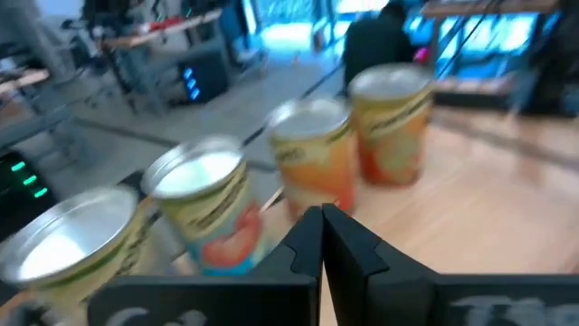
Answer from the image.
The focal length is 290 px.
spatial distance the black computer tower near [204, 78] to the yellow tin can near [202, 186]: 3.598 m.
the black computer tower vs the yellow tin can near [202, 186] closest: The yellow tin can.
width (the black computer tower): 0.550 m.
